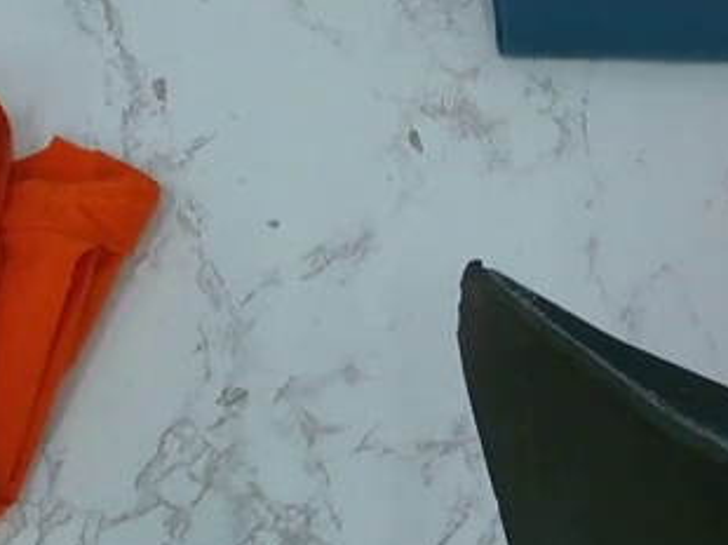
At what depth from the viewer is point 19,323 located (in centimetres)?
36.2

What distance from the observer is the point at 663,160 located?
1.473ft

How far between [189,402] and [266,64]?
17.7 cm

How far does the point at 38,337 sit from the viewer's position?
14.20 inches

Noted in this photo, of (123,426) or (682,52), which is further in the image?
(682,52)

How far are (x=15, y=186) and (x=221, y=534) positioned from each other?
6.89 inches

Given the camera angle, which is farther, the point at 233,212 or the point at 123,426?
the point at 233,212

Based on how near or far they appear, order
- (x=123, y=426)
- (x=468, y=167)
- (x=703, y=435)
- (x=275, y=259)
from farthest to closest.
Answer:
(x=468, y=167) > (x=275, y=259) > (x=123, y=426) > (x=703, y=435)

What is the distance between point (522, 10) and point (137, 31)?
0.636 feet

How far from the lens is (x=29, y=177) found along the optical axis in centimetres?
40.9

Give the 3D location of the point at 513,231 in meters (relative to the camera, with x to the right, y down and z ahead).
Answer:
(0.065, -0.019, 0.428)

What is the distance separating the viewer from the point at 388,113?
17.70 inches

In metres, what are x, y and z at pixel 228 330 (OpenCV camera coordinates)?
(-0.059, 0.025, 0.398)

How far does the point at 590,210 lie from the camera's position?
0.435 m

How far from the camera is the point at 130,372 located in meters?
0.386

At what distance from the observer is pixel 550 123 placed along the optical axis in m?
0.454

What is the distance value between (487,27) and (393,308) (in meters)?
0.165

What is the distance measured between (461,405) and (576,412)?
11.21 inches

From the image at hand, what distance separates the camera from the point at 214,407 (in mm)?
383

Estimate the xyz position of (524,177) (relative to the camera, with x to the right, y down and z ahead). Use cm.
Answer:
(7.3, -4.5, 44.0)

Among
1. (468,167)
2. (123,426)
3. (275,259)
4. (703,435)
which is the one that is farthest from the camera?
(468,167)

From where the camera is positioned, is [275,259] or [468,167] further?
[468,167]
